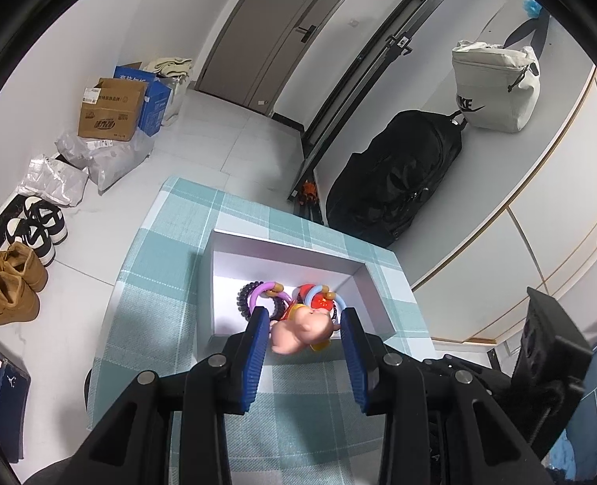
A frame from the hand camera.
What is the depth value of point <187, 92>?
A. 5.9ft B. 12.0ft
A
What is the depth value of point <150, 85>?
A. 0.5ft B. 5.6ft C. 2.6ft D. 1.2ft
C
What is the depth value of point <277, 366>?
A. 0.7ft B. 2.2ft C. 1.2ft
A
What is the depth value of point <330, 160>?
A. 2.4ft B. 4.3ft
B
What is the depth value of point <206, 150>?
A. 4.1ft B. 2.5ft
A
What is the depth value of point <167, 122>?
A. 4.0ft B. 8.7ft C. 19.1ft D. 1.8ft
A
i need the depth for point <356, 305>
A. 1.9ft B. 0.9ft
B
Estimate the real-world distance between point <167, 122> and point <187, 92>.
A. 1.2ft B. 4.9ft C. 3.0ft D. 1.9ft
C
